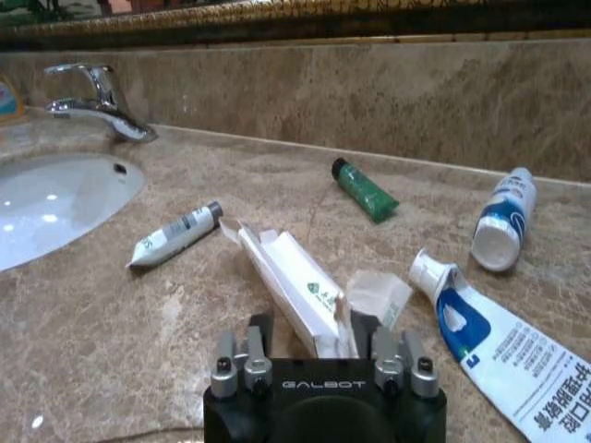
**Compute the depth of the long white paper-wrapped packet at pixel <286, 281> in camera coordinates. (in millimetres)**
248 millimetres

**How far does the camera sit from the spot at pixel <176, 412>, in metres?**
0.208 metres

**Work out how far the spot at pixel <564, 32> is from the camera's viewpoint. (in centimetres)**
32.8 centimetres

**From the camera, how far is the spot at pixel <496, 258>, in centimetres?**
26.8 centimetres

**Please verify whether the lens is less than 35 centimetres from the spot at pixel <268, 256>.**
Yes

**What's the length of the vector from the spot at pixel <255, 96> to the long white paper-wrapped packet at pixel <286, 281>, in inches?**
15.4 inches

